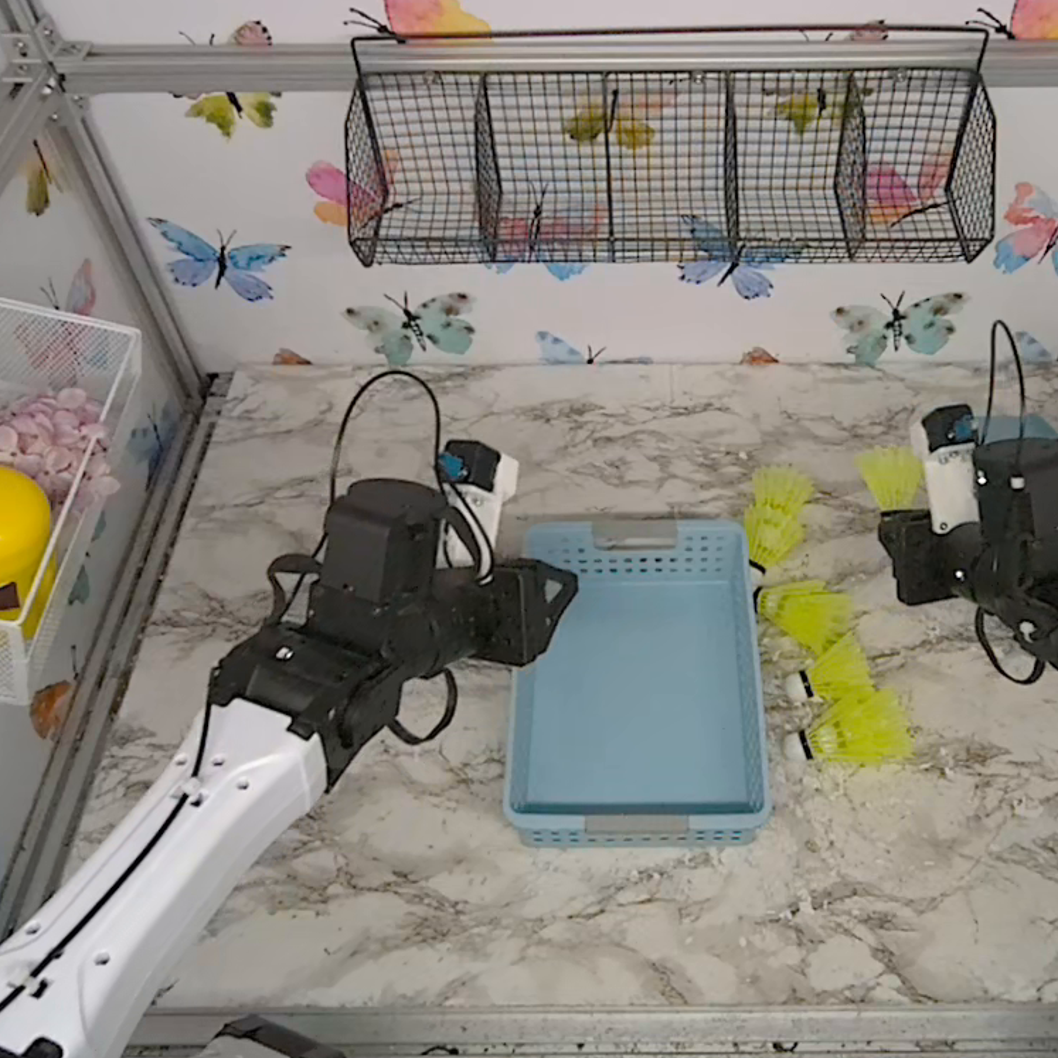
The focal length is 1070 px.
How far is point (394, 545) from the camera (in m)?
0.602
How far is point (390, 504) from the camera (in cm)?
60.9
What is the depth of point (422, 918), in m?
0.857
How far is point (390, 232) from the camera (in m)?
1.001
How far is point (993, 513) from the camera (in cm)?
70.9
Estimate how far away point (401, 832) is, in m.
0.905
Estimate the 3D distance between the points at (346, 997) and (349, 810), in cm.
15.2
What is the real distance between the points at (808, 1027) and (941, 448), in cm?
45.7
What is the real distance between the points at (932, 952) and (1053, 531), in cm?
37.5
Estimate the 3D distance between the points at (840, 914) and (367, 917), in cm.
38.1
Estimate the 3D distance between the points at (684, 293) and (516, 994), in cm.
71.7
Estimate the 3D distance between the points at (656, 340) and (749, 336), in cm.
10.8
